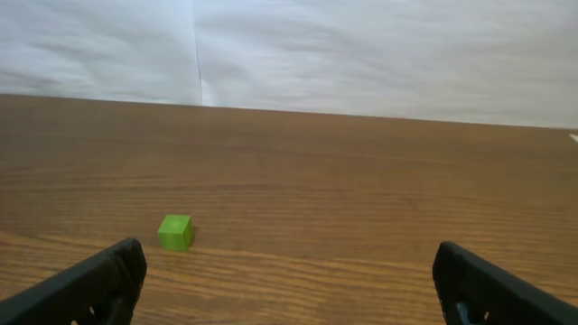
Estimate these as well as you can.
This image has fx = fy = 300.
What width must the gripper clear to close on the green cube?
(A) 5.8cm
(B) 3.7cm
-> B
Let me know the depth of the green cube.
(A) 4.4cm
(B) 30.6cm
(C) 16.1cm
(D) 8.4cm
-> B
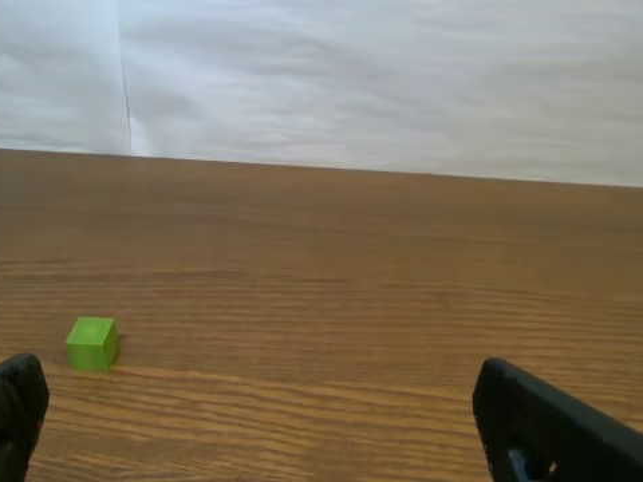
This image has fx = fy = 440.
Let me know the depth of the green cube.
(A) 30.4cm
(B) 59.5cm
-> A
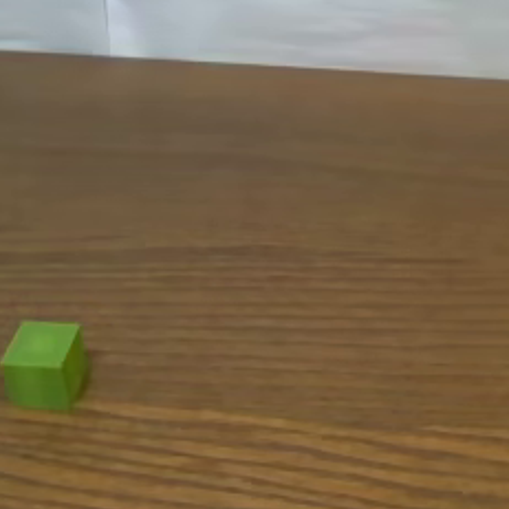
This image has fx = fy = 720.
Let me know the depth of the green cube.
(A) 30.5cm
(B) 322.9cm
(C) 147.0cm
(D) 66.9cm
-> A
